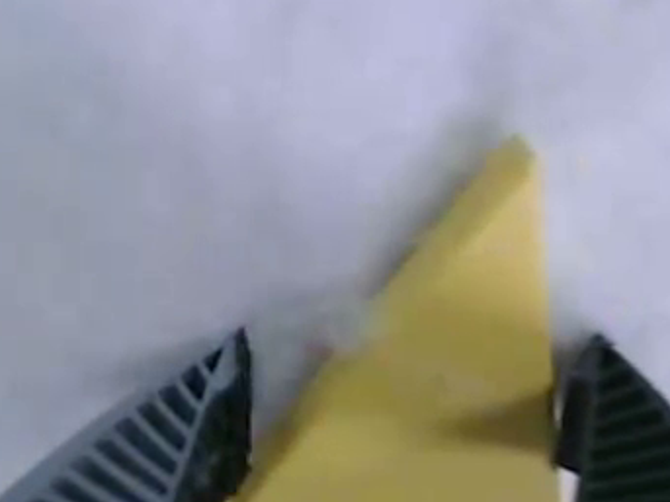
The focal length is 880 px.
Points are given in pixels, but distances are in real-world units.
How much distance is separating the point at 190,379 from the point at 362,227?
3.0 cm

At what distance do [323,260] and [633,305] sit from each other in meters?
0.041

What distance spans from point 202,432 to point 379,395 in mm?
24

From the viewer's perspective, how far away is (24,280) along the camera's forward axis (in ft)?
0.369

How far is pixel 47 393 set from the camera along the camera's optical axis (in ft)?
0.395

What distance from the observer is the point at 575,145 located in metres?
0.108

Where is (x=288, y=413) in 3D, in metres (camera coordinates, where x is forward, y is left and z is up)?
(0.121, 0.006, -0.022)

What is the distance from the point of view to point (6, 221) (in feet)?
0.357

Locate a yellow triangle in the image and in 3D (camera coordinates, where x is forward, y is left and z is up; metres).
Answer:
(434,467), at (0.120, -0.013, -0.029)

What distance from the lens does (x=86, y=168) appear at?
106mm

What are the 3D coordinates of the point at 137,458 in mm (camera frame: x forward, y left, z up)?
(100, 22, -23)

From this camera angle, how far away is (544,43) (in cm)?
10.2

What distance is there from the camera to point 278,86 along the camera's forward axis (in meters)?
0.103

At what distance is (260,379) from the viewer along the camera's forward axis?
120 millimetres

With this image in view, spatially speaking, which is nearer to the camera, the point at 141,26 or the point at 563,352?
the point at 141,26

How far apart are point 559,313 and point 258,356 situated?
0.040 m
